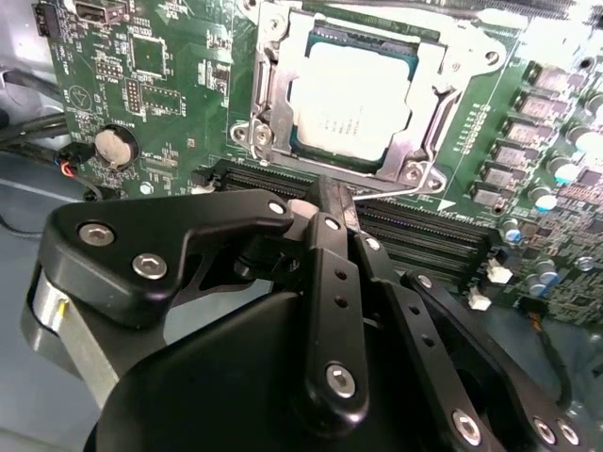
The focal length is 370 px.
Q1. From the camera's point of view, which is nearer: the coin battery seen at 116,147 or the cpu seen at 354,102?
A1. Closer: the cpu

Q2. How far from the camera would you say the green motherboard seen at 178,84 is? Roughly is fine.
A2. Looks like 17 cm.

Q3. From the camera, how far is the point at 522,285? Roughly is fine.
A3. 20 cm from the camera.

Q4. How far is the point at 370,250 from where the picture was taken? Roughly is fine.
A4. About 12 cm from the camera.

Q5. whether the point at 329,57 is farther from the viewer than the point at 296,250
A5. Yes

Q6. Compute the norm of the vector from the green motherboard seen at 178,84 to the cpu seen at 354,102. Roughly is fine.
A6. 8 cm

